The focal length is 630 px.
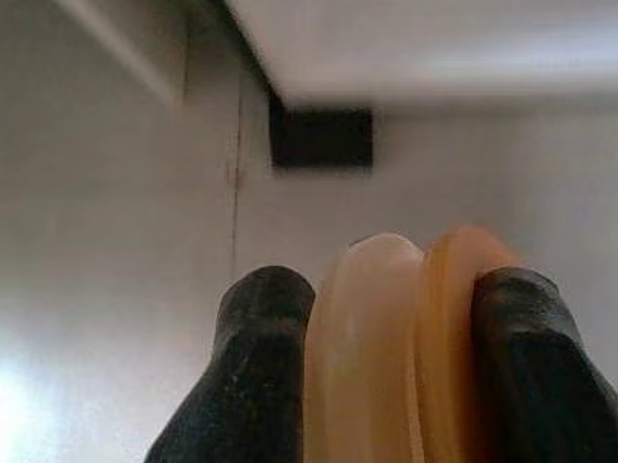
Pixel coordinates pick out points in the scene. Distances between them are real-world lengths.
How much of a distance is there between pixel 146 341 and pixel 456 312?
69.4cm

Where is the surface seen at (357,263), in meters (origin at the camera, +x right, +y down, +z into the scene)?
(0.007, 0.005, 0.095)

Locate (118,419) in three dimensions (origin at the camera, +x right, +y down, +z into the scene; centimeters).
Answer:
(-21.9, 21.7, 71.8)

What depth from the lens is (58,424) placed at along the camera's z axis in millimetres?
734

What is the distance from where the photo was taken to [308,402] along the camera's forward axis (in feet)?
0.25

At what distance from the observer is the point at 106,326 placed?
2.454ft

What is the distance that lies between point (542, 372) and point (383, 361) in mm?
20

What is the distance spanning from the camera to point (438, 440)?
0.220 ft

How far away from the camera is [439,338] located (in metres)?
0.08

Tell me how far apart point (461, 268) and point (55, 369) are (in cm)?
75.1

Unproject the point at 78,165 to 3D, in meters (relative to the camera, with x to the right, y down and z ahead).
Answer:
(-0.295, -0.084, 0.827)

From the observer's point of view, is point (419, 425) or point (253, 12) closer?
point (419, 425)

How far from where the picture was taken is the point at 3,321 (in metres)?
0.79

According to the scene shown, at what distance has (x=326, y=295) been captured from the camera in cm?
8.7

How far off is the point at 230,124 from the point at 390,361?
70.7 cm

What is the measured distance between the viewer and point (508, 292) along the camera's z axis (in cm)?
8.2

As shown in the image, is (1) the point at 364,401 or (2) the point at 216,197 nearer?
(1) the point at 364,401

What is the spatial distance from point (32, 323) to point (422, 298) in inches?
30.85

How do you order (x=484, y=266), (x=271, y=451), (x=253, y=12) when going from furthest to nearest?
(x=253, y=12) → (x=484, y=266) → (x=271, y=451)

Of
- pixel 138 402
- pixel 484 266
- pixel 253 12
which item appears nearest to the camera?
pixel 484 266

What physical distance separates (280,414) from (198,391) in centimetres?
1.1

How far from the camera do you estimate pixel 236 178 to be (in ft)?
2.48

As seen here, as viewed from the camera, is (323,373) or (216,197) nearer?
(323,373)
